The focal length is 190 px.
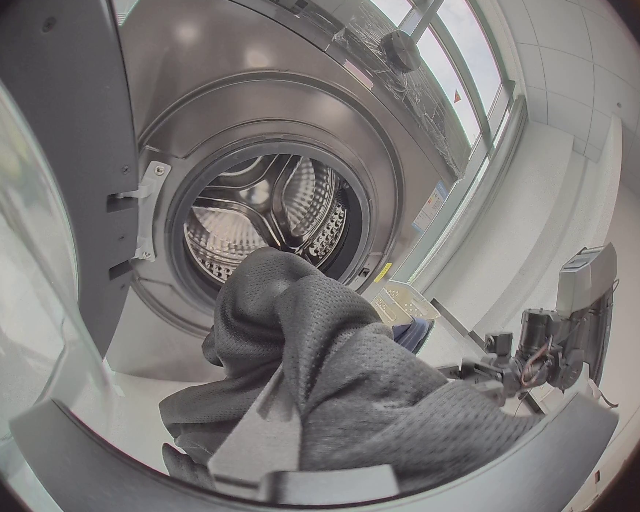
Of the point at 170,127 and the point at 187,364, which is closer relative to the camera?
the point at 170,127

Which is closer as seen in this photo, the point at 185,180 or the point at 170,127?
the point at 170,127

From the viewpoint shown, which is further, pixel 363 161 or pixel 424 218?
pixel 424 218

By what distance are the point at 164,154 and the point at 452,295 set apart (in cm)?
259.8

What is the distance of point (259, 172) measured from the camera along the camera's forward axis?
17.71 inches

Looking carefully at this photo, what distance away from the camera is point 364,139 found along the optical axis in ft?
0.756

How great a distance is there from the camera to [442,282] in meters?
2.073

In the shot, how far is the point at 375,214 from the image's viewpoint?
321 mm

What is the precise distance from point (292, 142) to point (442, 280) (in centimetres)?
244.4

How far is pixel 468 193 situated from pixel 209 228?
7.636 feet

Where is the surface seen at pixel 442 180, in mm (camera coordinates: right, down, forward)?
(252, -150, 334)

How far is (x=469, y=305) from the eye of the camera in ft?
6.029

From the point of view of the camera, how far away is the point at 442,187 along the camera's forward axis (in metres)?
0.348

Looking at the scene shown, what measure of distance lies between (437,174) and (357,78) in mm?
240

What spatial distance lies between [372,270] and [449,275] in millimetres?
2162

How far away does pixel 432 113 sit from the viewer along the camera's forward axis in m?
0.228

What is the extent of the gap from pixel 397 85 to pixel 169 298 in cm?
44.9

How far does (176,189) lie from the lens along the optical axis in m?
0.172

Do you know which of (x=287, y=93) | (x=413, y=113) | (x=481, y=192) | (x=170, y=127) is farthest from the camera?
(x=481, y=192)

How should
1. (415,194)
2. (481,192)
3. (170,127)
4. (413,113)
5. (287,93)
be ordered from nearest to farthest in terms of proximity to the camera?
(170,127), (287,93), (413,113), (415,194), (481,192)

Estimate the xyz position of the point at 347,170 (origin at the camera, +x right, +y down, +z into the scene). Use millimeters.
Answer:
(38, -116, 245)

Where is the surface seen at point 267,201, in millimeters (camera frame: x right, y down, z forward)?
(-146, -153, 510)

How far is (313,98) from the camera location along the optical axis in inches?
6.89
